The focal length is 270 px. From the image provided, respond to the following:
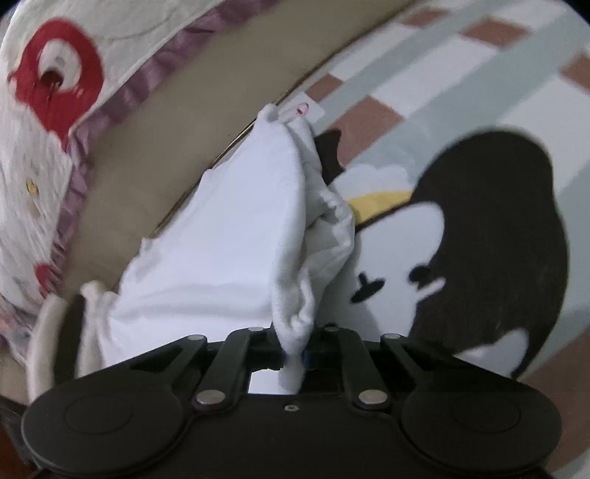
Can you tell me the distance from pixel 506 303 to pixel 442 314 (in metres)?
0.032

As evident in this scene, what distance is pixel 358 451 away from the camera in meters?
0.040

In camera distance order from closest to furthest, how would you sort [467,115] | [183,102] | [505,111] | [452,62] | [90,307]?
[505,111] → [467,115] → [452,62] → [183,102] → [90,307]

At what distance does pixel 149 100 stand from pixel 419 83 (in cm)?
38.5

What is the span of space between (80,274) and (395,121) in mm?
762

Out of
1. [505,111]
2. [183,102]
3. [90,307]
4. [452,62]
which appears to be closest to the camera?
[505,111]

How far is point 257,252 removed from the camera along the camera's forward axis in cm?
18.2

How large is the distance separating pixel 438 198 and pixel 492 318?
7.6 centimetres

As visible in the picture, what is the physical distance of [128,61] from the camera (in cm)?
28.2

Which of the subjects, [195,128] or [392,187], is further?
[195,128]

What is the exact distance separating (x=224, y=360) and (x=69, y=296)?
83.8cm

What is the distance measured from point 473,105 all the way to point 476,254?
0.394 ft

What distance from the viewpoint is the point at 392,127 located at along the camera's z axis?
192mm

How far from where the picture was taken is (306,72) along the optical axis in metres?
0.364

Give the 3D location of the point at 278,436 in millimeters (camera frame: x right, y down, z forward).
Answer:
(-3, 36, 46)

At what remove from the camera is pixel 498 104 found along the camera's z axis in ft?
0.422

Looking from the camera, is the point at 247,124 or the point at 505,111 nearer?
the point at 505,111

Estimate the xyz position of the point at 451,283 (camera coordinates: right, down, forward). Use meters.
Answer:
(0.077, 0.014, 0.116)

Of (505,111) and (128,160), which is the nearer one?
(505,111)

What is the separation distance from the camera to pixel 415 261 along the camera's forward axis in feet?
0.442

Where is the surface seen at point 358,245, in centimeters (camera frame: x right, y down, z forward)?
(4.0, -0.5, 16.0)

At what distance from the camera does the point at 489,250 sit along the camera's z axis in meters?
0.108

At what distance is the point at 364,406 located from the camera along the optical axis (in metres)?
0.053
